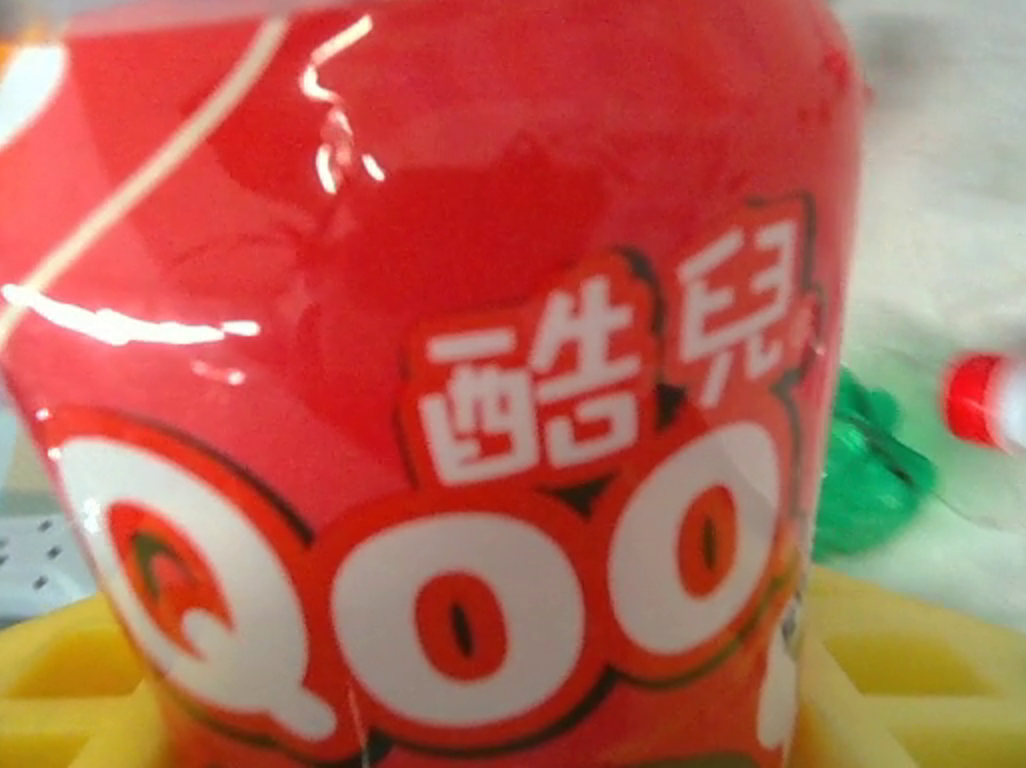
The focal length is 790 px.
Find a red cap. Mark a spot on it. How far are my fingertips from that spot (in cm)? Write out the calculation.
Where the fingertips would meet: at (499, 586), depth ≈ 9.3 cm
Red cap: at (969, 393), depth ≈ 24.1 cm
Ahead = object depth − fingertip depth = 24.1 − 9.3 = 14.8 cm
Right of the fingertips ≈ 14.8 cm
Down from the fingertips ≈ -0.3 cm
Straight-line distance = √(ahead² + right² + down²) = √(14.8² + 14.8² + (-0.3)²) = 20.9 cm
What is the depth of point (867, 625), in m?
0.069
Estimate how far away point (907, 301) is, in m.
0.291
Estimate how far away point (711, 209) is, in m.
0.055
